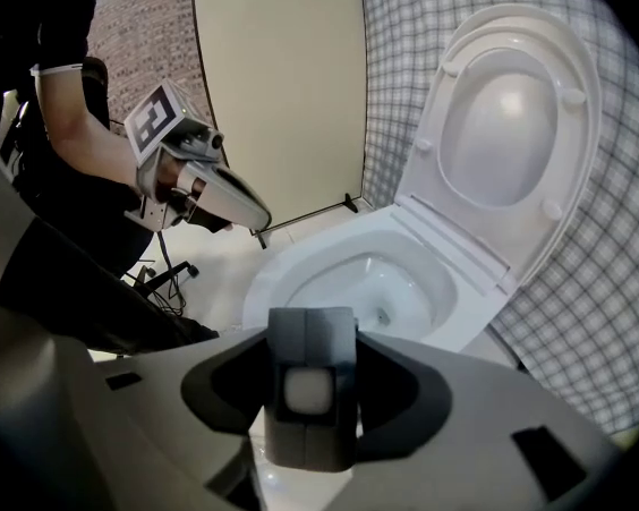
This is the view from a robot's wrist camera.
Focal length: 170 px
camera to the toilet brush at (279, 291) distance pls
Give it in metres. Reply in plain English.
The camera can't see the toilet brush from here.
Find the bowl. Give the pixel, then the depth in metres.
(368, 287), 0.502 m
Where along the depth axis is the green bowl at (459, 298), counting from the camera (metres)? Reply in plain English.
This photo doesn't show any green bowl.
